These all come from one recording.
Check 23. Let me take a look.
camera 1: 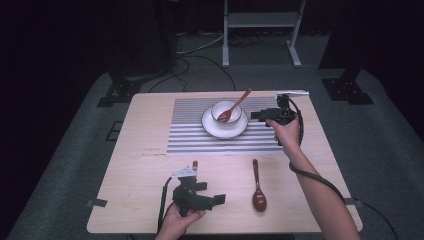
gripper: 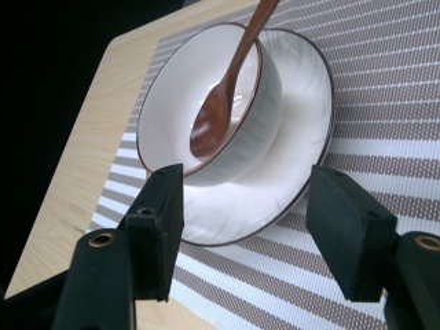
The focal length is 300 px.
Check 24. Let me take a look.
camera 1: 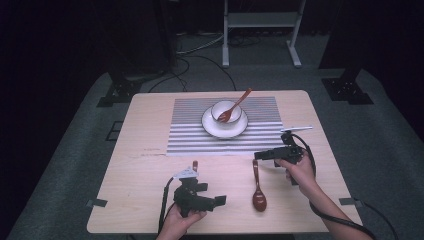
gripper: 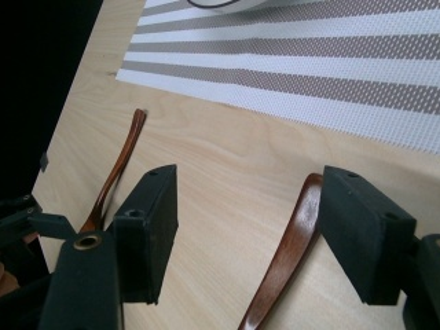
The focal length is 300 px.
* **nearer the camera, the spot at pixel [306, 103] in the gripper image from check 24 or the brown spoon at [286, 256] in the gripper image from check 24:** The brown spoon at [286, 256] in the gripper image from check 24.
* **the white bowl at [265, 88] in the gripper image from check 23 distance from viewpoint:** 173 mm.
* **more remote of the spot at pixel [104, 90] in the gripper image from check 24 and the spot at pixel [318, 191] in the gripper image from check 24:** The spot at pixel [104, 90] in the gripper image from check 24.
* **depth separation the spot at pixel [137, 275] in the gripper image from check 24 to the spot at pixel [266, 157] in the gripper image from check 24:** 99 mm.
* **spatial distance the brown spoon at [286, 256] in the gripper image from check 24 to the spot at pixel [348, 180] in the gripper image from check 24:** 66 mm.
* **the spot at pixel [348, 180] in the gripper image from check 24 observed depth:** 86 mm.
